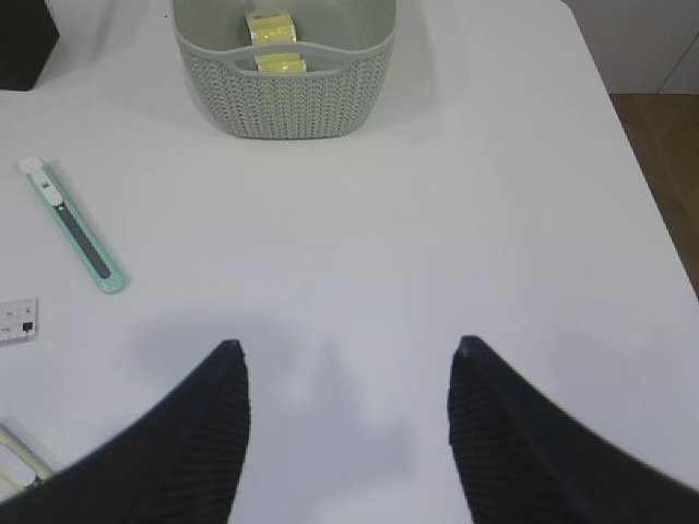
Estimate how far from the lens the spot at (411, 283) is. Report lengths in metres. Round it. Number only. 0.36
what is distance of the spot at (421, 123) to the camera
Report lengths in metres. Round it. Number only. 0.44
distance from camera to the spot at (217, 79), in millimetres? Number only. 352
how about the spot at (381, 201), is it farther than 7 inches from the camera Yes
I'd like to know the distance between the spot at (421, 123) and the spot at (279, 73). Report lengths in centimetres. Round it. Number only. 14
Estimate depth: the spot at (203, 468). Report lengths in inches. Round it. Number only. 3
